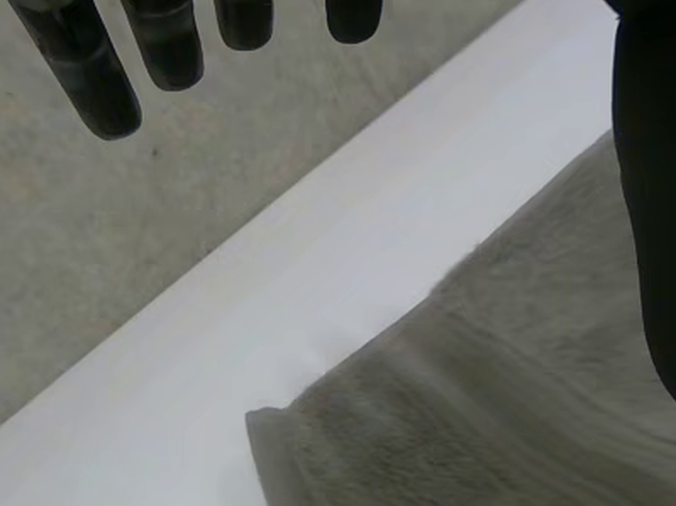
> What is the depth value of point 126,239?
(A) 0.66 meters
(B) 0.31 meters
(A)
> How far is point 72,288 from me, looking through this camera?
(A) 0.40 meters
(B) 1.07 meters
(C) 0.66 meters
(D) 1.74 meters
(C)
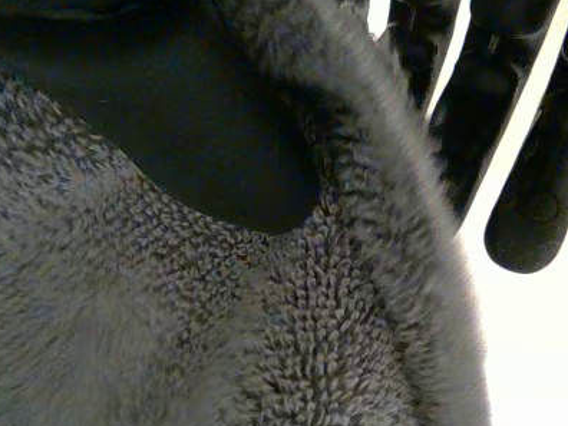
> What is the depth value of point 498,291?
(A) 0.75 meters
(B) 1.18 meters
(A)
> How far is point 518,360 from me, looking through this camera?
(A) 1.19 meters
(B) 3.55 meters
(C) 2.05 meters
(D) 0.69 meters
(D)
